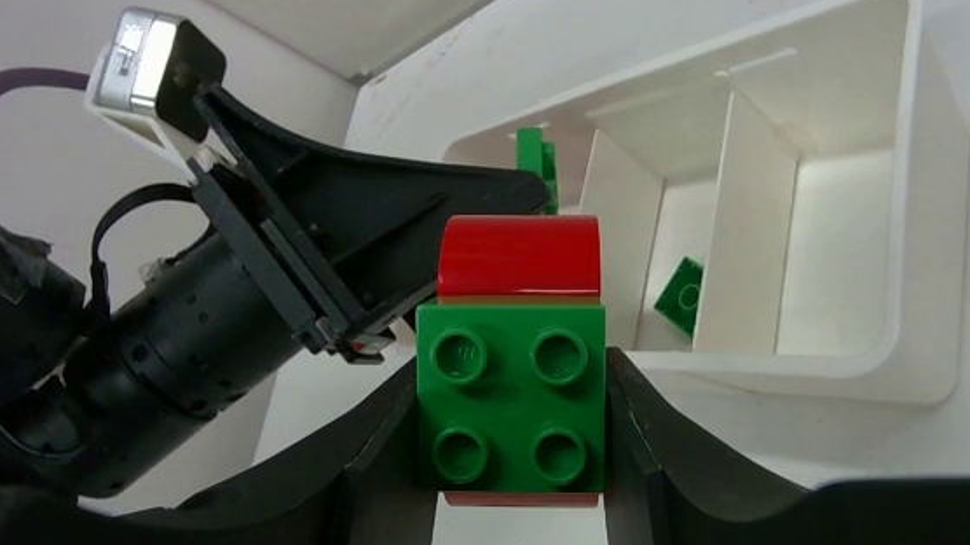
Which side of the image should the green brick at (679, 296) move toward to become horizontally centred? Return JSON.
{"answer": "left"}
depth check: moving the green brick at (679, 296) to the square green block at (510, 372), does it go closer to the camera or farther from it? Return JSON.
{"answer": "closer"}
If the gripper fingers can only open to 2 centimeters, is the square green block at (510, 372) too wide to fit between them? Return JSON.
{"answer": true}
Where the green brick at (679, 296) is the reference, is the square green block at (510, 372) right or left of it in the photo? Return JSON.
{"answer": "left"}
